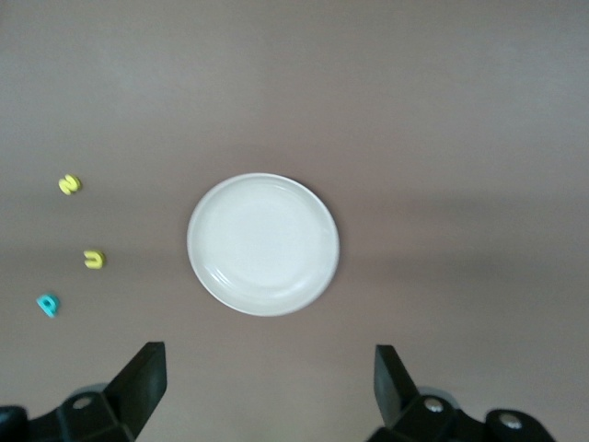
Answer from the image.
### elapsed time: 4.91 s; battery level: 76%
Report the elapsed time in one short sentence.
The elapsed time is 4.91 s.

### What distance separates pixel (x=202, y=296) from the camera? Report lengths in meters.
about 0.52 meters

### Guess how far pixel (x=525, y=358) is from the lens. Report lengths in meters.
about 0.52 meters

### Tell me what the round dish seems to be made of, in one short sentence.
It looks like glossy ceramic or a similar smooth material.

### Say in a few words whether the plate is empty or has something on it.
Empty

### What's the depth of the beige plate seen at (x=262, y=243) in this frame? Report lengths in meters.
about 0.49 meters

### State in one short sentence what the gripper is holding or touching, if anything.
The gripper doesn't appear to be holding or touching anything.

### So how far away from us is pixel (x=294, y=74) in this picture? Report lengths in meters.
about 0.44 meters

